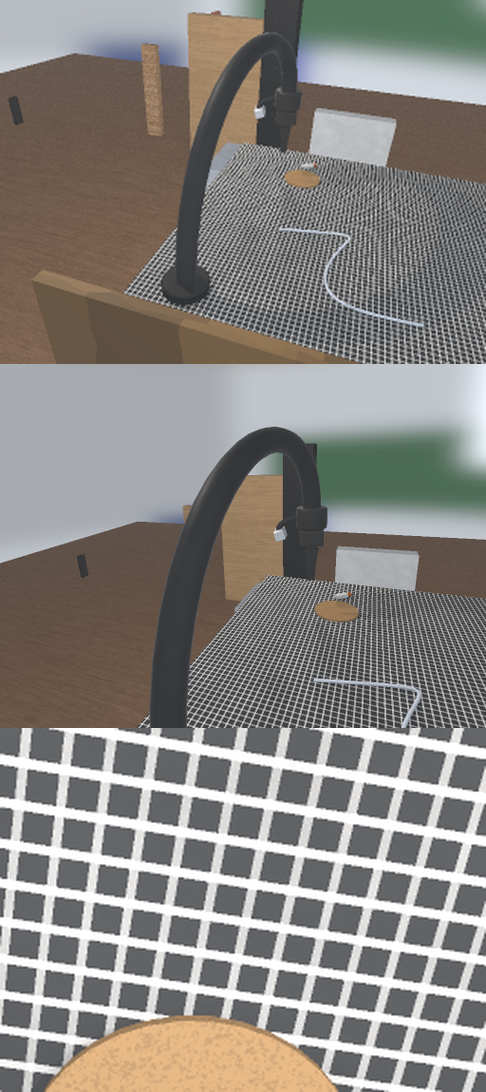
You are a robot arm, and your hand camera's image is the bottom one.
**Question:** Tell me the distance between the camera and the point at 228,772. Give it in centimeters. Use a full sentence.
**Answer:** The picture puts the point at 228,772 at a depth of 18 centimeters.

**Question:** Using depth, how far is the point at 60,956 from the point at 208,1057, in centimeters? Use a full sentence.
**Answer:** The estimated distance from the point at 208,1057 to the point at 60,956 is 5 centimeters.

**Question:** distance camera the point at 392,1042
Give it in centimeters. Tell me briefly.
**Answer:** The scene depth at the point at 392,1042 is 20 centimeters.

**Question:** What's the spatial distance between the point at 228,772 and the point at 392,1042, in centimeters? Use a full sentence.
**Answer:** The point at 228,772 and the point at 392,1042 sit about 9 centimeters from each other.

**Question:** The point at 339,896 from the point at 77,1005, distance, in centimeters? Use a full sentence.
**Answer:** The actual distance between the point at 339,896 and the point at 77,1005 is close to 8 centimeters.

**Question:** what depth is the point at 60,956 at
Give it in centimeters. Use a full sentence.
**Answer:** Looking through the camera, the point at 60,956 is about 18 centimeters away.

